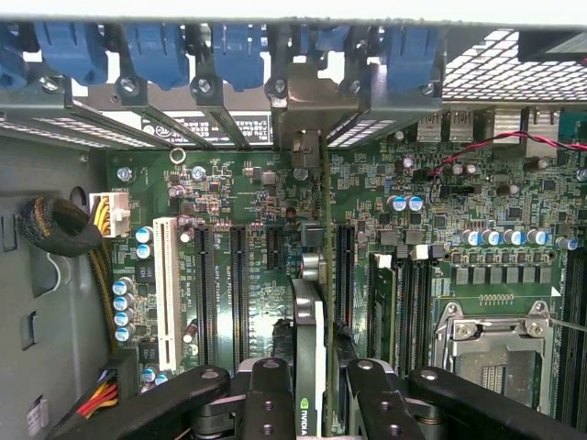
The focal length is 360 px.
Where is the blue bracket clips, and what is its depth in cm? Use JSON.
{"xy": [157, 50], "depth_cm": 8.4}
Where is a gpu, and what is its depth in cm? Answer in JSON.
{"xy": [309, 339], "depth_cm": 12.8}
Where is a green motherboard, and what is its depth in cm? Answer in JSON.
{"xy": [238, 203], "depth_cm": 21.1}
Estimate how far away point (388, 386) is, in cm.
9.3
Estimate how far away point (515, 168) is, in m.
0.215
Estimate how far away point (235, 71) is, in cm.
9.0
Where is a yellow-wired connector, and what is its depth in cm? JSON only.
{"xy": [109, 212], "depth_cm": 18.5}
